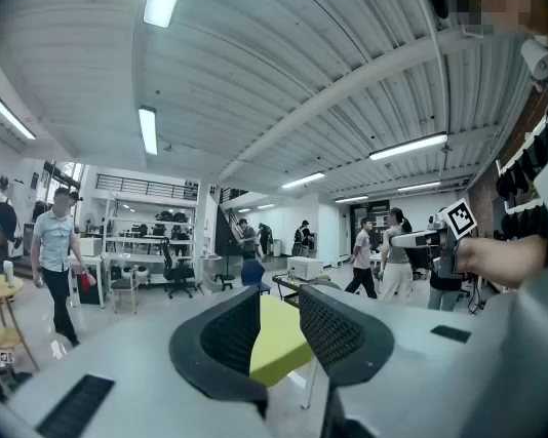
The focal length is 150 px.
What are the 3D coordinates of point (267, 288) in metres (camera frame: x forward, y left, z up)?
(3.079, 0.144, -1.431)

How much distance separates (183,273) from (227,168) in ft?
11.166

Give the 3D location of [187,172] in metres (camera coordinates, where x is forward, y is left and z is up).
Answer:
(4.951, 3.022, 1.569)

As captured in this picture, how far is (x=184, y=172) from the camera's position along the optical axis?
4.893 m

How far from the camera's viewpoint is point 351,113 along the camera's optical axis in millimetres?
2309

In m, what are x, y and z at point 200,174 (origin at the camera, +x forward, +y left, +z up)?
(5.216, 2.634, 1.552)

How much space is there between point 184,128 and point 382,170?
6.037 m

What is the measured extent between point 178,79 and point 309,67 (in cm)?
186.2

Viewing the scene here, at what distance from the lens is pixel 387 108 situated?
1.989m

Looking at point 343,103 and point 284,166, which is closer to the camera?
point 343,103

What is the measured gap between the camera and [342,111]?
2.295 meters

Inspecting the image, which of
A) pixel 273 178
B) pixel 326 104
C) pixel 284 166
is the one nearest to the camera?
pixel 326 104

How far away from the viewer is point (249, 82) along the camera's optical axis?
1.800 m

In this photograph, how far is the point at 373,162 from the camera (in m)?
4.011

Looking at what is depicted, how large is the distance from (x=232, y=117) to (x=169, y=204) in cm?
333.2

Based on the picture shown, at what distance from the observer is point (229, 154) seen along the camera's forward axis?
13.290ft

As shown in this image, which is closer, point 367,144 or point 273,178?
point 367,144

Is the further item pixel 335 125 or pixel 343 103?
pixel 335 125

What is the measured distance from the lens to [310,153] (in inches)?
156.28

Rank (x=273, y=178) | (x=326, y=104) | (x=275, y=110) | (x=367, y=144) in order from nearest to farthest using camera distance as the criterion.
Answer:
(x=326, y=104)
(x=275, y=110)
(x=367, y=144)
(x=273, y=178)

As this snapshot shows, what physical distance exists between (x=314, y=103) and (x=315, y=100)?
0.051 metres

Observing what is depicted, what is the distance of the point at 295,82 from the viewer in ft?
5.824

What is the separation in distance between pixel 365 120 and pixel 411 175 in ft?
14.457
